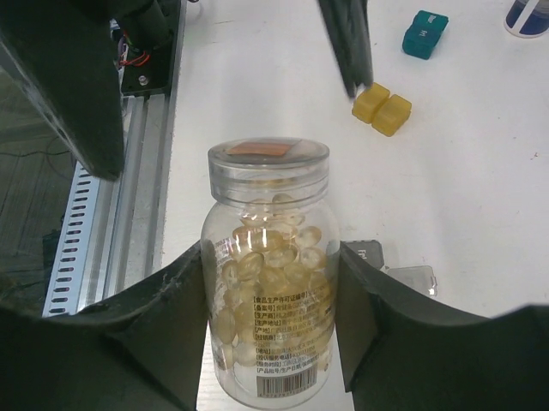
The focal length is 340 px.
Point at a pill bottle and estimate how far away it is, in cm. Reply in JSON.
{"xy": [269, 241], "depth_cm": 10.0}
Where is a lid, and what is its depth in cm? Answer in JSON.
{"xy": [252, 170], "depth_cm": 9.3}
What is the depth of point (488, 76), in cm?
40.5
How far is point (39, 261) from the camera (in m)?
1.104
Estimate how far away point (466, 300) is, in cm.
30.5
